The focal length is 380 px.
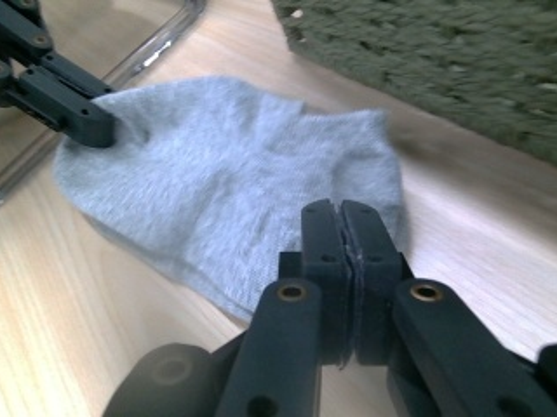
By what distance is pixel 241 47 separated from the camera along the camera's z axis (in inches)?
8.23

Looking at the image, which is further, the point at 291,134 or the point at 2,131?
the point at 2,131

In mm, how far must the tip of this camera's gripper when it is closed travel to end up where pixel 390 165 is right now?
33

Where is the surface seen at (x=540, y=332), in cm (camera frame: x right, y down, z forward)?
(7.1, 3.4, 9.8)

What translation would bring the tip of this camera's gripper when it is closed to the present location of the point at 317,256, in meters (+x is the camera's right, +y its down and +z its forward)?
(-0.008, 0.004, -0.035)

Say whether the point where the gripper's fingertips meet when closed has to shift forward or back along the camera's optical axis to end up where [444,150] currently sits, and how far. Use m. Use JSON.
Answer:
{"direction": "forward", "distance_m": 0.022}

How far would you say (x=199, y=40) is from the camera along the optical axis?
8.93 inches

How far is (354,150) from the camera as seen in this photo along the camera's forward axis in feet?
0.437

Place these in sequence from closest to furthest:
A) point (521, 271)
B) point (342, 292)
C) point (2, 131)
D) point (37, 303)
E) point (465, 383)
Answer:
point (465, 383) → point (342, 292) → point (521, 271) → point (37, 303) → point (2, 131)

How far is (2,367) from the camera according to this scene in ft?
0.540

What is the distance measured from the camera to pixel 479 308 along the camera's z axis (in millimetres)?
106

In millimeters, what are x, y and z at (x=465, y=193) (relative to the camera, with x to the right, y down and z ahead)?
(63, -5, 123)

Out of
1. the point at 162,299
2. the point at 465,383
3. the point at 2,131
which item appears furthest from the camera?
the point at 2,131

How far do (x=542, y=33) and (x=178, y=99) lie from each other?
0.449 feet

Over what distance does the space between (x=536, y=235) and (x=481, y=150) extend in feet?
0.115

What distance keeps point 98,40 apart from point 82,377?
0.743ft

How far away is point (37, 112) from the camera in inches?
6.80

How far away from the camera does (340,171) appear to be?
13.1cm

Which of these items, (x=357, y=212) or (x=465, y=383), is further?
(x=357, y=212)

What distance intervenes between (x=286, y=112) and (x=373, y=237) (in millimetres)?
94

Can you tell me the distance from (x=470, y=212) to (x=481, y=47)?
5.0 cm

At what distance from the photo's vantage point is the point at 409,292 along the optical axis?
67mm

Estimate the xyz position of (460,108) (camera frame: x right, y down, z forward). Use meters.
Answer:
(0.064, -0.035, 0.128)

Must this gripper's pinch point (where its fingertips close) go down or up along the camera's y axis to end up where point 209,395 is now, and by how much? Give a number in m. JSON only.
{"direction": "down", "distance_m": 0.020}

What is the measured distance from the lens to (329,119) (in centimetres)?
14.6

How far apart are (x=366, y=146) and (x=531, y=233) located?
0.059 metres

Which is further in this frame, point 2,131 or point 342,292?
point 2,131
